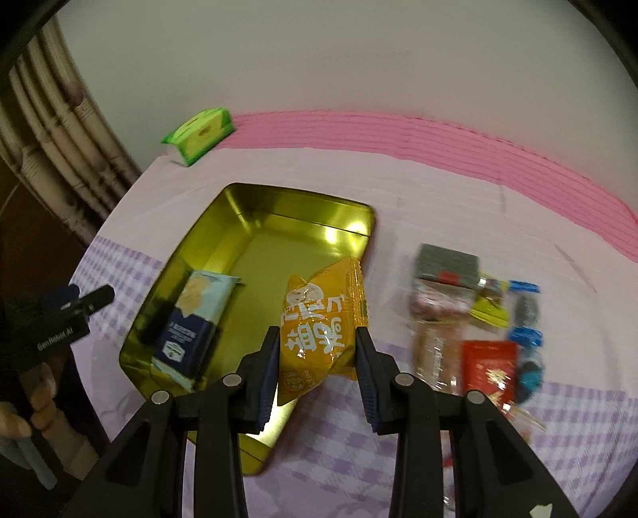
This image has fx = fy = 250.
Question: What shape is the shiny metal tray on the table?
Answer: It is rectangular with rounded corners.

Question: Is it the case that the orange snack bag located at x=319, y=327 lies farther from the camera than the gold tin box located at x=280, y=207? (Y/N)
Answer: N

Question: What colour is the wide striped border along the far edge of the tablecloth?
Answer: Pink

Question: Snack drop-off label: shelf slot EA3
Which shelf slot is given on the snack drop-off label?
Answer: EA3

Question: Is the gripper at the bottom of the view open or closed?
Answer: The gripper is open, with a gap between its two black fingers.

